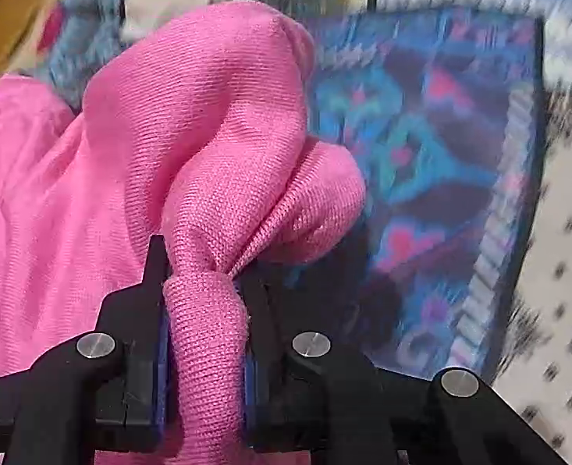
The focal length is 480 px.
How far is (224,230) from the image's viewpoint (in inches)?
4.23

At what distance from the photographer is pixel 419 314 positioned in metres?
0.213

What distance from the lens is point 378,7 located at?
31.1cm

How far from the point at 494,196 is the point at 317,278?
94mm

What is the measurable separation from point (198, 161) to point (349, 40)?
0.234 metres

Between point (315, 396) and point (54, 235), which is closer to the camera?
point (315, 396)

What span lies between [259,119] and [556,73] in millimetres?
225

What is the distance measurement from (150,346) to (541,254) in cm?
19.5

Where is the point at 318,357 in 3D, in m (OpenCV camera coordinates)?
(0.006, 0.022, 0.083)

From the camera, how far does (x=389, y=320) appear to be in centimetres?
21.3

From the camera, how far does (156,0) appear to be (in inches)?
18.33

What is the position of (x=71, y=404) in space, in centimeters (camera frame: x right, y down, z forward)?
(-3.1, 2.7, 6.5)

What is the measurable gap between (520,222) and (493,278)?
0.097 feet

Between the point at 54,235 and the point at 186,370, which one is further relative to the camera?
the point at 54,235

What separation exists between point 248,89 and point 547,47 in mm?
237

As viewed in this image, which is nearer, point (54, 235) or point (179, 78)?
point (179, 78)

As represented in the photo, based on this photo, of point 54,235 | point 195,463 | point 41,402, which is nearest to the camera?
point 41,402

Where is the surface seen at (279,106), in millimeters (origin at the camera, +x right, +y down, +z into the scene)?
(-1, -31, 118)

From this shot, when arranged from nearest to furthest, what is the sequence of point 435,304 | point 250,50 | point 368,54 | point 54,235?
point 250,50 → point 54,235 → point 435,304 → point 368,54

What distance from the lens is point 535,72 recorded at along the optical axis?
9.91 inches

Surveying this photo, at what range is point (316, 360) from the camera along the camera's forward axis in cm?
8.2

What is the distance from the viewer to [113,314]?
89 millimetres

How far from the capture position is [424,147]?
0.235 metres
